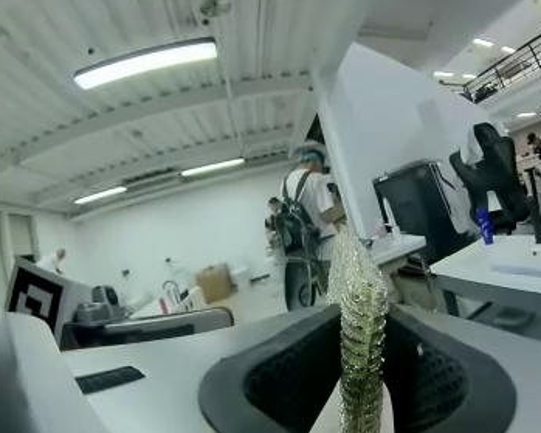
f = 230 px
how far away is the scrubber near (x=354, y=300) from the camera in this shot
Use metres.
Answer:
Approximately 0.080 metres.
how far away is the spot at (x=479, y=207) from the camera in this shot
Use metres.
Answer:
Approximately 1.307 metres.
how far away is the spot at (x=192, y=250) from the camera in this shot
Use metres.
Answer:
Approximately 5.450 metres.
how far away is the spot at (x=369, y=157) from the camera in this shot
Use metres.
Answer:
Approximately 2.294 metres.
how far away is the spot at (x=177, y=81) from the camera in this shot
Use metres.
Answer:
Approximately 2.458 metres.
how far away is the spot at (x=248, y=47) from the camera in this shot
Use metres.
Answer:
Approximately 2.078 metres.
